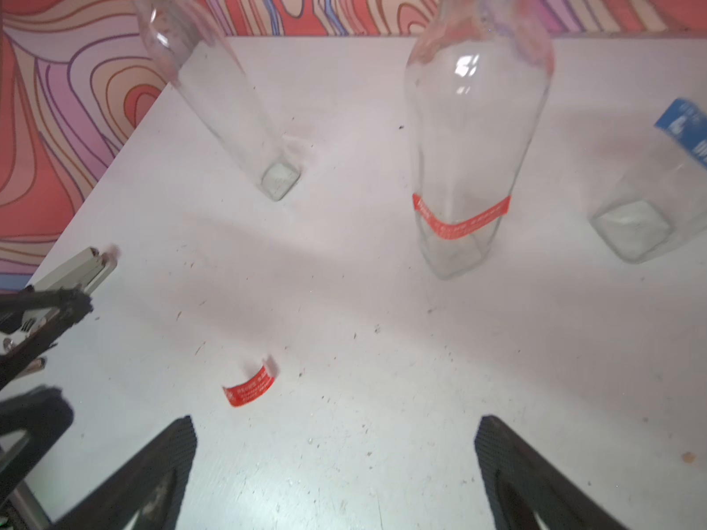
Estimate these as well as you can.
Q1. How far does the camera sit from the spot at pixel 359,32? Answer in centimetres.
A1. 51

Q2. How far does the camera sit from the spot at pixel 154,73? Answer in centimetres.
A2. 59

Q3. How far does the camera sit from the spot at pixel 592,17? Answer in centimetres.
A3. 38

